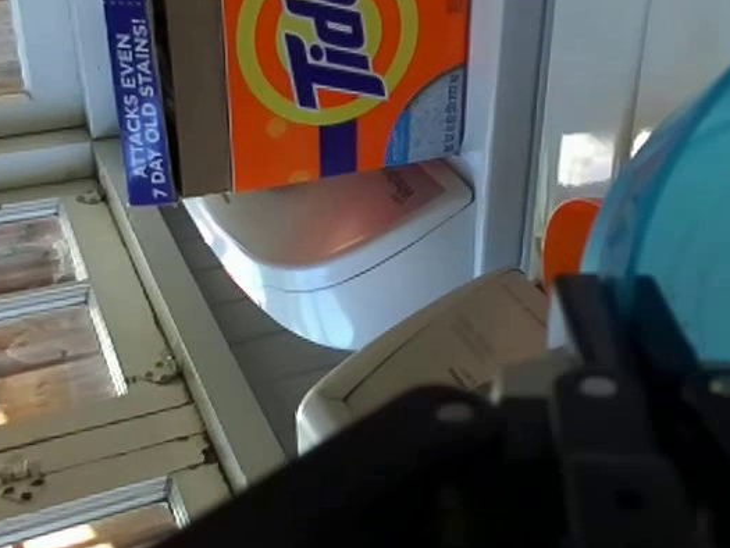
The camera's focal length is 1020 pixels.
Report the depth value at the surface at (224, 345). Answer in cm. 113.4
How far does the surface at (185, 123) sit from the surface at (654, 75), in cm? 30.6
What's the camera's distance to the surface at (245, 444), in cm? 101.7
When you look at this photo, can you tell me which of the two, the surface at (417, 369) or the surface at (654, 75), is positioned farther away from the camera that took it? surface at (417, 369)
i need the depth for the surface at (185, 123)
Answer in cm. 67.7
